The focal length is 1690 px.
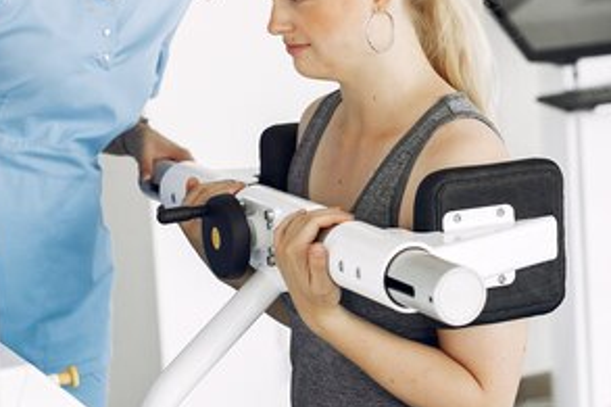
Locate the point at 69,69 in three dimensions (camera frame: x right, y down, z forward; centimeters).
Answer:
(-30, -17, 216)

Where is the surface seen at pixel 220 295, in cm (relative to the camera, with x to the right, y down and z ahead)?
(-20, 22, 405)

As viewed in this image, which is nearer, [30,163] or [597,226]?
[30,163]

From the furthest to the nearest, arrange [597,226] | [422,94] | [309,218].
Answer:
[597,226] → [422,94] → [309,218]

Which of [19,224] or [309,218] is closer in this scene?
[309,218]

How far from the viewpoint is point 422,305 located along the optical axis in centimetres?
115

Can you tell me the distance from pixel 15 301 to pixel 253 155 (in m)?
1.91

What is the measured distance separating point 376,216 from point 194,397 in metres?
2.33

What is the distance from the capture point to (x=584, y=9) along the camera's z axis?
4097 mm

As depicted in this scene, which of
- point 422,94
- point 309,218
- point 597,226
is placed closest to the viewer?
point 309,218

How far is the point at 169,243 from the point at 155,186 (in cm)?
199

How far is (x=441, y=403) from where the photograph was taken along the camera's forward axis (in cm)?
168

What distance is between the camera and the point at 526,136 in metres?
4.46

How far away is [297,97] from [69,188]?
6.38 ft

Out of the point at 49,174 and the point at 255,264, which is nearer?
the point at 255,264

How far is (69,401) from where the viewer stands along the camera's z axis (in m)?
1.18

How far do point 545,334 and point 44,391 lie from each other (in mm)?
3499

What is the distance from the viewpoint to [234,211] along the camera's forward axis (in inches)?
60.2

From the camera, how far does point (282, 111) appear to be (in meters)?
4.10

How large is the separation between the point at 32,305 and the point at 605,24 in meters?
2.23

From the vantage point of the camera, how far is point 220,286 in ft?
13.2

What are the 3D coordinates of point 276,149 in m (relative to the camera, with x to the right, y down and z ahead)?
(-0.04, -0.07, 2.04)

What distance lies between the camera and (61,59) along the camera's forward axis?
2151 mm
